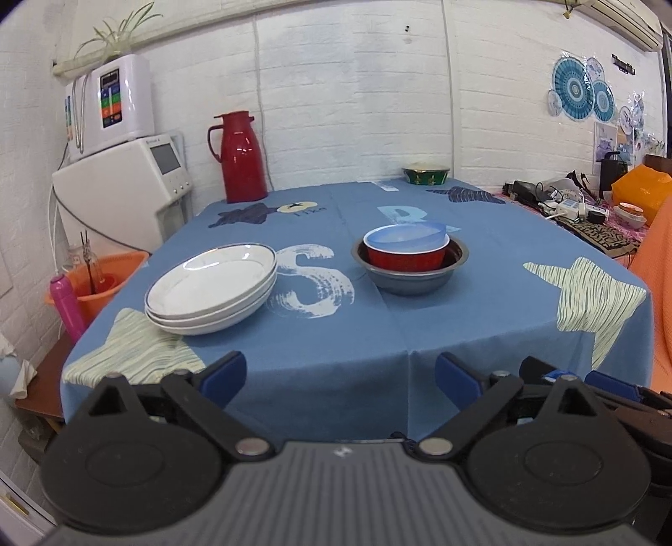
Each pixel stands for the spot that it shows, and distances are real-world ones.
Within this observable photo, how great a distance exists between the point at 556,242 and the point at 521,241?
7.8 cm

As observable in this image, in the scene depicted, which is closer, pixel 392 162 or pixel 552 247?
pixel 552 247

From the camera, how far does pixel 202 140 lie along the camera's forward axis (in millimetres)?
915

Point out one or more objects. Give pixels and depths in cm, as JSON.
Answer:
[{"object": "orange bucket", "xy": [101, 282], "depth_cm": 70.0}, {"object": "table", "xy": [483, 303], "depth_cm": 34.2}, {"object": "bowls", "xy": [410, 261], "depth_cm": 34.9}]

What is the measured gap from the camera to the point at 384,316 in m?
0.337

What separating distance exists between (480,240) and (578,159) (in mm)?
1168

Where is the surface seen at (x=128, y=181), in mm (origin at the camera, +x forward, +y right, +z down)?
(715, -635, -282)

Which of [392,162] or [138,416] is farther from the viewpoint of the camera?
[392,162]

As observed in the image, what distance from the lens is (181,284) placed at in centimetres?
38.5

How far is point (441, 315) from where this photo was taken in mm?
329

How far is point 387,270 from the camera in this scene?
0.351 meters

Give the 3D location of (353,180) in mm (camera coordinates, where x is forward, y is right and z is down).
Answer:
(1059, 20, -343)

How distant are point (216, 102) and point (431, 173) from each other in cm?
75.4

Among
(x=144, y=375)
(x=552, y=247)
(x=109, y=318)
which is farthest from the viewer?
(x=552, y=247)

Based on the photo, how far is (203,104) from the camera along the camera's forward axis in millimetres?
859

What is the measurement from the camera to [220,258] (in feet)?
1.407

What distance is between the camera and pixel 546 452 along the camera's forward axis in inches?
1.95
